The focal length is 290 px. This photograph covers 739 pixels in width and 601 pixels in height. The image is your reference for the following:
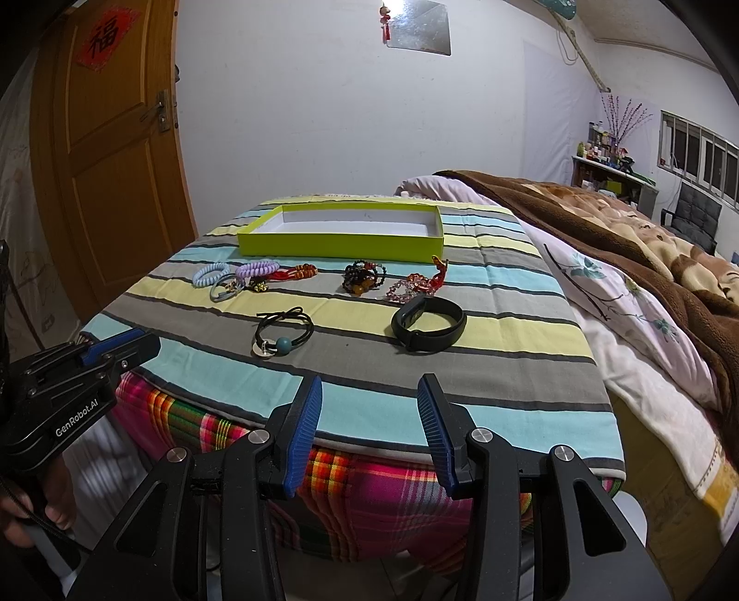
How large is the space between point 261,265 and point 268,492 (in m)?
0.303

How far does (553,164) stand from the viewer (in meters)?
1.677

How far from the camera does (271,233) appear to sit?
34.9 centimetres

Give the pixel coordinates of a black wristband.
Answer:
(428, 324)

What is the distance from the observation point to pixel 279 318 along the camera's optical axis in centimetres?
25.7

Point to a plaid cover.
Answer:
(370, 486)

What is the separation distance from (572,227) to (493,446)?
763mm

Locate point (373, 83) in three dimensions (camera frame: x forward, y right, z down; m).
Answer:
(1.130, 0.035, -1.176)

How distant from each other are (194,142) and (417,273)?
4.682 feet

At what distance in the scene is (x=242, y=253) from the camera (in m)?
0.377

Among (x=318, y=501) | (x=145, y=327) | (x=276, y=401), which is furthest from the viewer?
(x=145, y=327)

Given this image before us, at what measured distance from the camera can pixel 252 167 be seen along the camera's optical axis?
1.228m

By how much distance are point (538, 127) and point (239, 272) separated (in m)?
2.230

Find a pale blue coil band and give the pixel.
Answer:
[210,274]

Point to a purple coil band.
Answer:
(257,268)

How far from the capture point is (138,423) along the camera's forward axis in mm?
177

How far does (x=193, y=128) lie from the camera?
1.004 metres

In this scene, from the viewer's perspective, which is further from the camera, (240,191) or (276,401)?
(240,191)

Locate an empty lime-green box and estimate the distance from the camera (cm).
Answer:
(342, 245), 34.3 cm

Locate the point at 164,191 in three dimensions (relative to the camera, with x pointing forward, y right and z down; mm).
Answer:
(872, -836, -491)

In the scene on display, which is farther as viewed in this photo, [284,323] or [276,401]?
[284,323]

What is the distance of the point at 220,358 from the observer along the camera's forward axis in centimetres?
21.2

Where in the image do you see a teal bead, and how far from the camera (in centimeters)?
(283, 346), 21.5 centimeters
